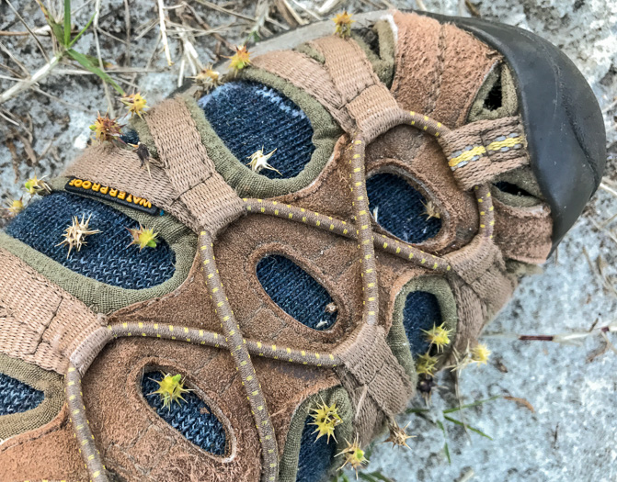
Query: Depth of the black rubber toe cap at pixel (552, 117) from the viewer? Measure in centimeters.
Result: 25.4
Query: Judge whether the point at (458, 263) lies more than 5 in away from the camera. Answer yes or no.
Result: yes
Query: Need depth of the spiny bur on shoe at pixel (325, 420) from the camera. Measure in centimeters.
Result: 24.0
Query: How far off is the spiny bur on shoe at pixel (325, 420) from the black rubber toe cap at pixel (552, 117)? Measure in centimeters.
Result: 11.3
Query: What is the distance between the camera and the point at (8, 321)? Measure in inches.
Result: 9.0
